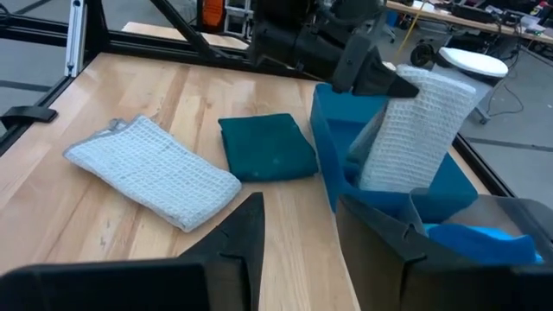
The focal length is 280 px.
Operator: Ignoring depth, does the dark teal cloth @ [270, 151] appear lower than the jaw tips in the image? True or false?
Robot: false
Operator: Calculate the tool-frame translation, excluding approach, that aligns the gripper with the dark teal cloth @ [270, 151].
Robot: 2.3 centimeters left, 8.2 centimeters down
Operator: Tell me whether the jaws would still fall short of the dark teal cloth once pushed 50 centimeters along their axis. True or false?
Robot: false
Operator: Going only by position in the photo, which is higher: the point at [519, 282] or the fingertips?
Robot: the fingertips
